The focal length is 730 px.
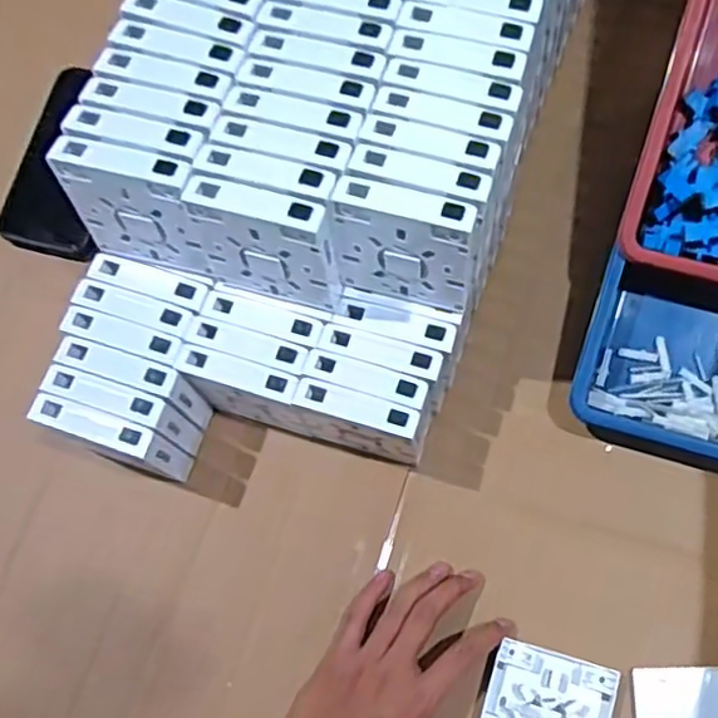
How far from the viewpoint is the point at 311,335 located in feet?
1.700

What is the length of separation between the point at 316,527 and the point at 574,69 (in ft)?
1.488

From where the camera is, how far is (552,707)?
0.477 metres

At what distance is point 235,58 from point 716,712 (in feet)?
1.759

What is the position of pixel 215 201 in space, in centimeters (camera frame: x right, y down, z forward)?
(-8.3, -9.1, 46.4)

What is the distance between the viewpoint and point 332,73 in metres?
0.481

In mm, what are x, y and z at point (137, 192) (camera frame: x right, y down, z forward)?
(-134, -100, 489)

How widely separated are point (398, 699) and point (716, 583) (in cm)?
24.7

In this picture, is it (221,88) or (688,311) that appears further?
(688,311)

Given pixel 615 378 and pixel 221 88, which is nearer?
pixel 221 88

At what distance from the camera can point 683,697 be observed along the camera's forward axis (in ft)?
1.518

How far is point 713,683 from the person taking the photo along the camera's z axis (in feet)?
1.523

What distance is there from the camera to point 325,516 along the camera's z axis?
55.8 centimetres

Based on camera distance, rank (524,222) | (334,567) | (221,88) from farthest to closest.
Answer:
(524,222) > (334,567) > (221,88)

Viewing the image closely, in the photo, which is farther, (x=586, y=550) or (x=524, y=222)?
(x=524, y=222)

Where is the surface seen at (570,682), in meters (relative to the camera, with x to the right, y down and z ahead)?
(0.149, 0.228, 0.482)

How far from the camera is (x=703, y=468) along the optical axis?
1.704 ft

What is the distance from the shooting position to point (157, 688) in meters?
0.531

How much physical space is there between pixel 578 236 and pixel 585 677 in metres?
0.349

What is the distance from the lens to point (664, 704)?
465mm

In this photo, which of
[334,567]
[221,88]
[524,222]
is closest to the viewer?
[221,88]

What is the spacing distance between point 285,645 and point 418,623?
0.362 ft

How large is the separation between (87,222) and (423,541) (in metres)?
0.320
